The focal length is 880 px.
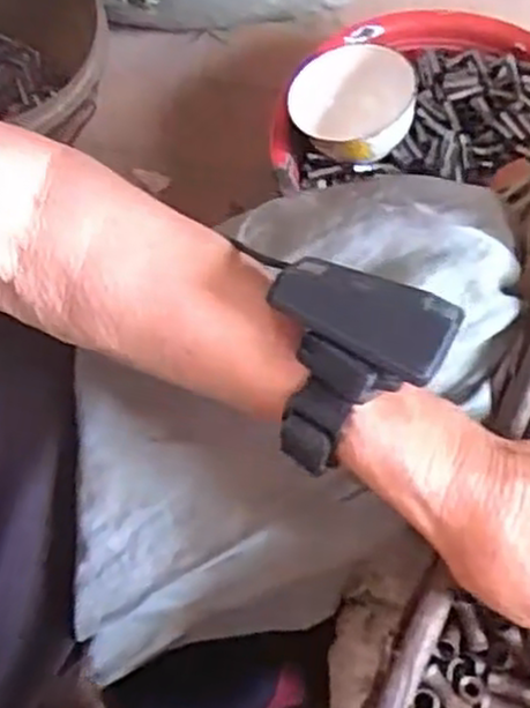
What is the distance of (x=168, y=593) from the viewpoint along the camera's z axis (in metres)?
0.447

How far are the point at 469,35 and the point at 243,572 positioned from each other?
713 mm

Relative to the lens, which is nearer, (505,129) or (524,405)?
(524,405)

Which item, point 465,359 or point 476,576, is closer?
point 476,576

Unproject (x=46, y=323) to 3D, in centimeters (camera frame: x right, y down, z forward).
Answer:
(-9.6, -1.4, 39.7)

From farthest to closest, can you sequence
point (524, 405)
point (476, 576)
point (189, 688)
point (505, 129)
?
1. point (505, 129)
2. point (189, 688)
3. point (524, 405)
4. point (476, 576)

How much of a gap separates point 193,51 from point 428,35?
0.294 meters

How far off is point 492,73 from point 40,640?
736mm

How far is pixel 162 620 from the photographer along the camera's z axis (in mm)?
455

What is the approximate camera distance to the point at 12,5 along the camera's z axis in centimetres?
88.9

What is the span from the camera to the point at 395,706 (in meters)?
0.371

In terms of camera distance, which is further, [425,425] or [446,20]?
[446,20]

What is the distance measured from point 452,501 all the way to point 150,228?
6.49 inches

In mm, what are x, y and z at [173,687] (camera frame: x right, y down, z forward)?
(-72, 268, 759)

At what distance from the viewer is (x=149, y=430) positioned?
448 millimetres

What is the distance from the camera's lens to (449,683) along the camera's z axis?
408 millimetres

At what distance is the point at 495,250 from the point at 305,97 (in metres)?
0.470

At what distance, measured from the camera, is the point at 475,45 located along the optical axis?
0.943 metres

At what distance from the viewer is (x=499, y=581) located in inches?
13.65

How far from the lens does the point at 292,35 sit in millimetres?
1054

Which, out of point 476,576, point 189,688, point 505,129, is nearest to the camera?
point 476,576

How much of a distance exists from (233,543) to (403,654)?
9.5cm

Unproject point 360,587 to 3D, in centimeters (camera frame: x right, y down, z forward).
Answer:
(5.2, 12.3, 48.8)
